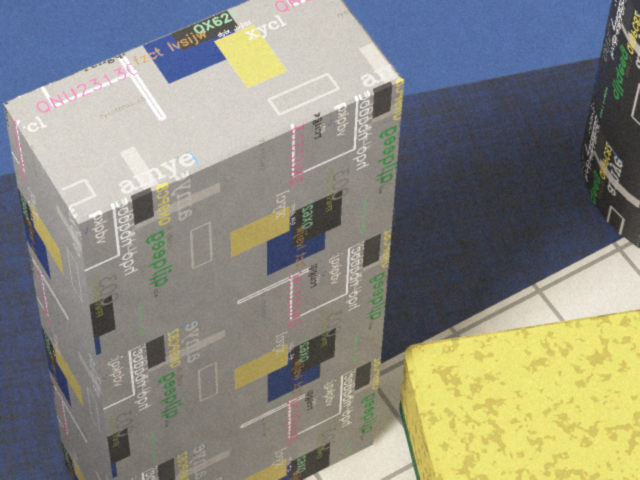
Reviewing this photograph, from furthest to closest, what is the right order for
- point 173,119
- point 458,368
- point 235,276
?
point 458,368 → point 235,276 → point 173,119

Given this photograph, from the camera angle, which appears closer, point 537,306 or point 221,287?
point 221,287

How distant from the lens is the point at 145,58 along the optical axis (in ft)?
1.610

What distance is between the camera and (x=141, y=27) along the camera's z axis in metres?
1.725

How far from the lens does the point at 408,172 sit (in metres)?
0.698

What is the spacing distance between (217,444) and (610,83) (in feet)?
0.564

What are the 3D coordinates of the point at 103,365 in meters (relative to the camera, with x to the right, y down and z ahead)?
(-0.055, 0.032, 0.516)

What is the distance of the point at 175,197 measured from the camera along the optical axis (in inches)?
18.74

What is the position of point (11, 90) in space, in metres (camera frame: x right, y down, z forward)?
(-0.254, -0.123, 1.683)

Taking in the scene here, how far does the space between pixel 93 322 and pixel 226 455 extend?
0.341 feet

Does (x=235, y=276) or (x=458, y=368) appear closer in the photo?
(x=235, y=276)

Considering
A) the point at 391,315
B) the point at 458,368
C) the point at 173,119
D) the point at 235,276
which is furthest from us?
the point at 391,315

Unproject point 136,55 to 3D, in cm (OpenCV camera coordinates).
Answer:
(-4.4, -4.4, 49.1)

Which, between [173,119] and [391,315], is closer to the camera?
[173,119]

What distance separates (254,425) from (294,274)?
69 mm

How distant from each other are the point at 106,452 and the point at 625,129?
0.199m

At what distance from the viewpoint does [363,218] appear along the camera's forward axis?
1.734ft

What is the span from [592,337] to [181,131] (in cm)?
18.9

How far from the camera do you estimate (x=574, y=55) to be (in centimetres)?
171.6

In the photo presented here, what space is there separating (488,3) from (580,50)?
91 mm

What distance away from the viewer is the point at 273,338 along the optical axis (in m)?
0.551

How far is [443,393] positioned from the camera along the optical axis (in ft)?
1.989

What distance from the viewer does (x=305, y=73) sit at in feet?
1.605
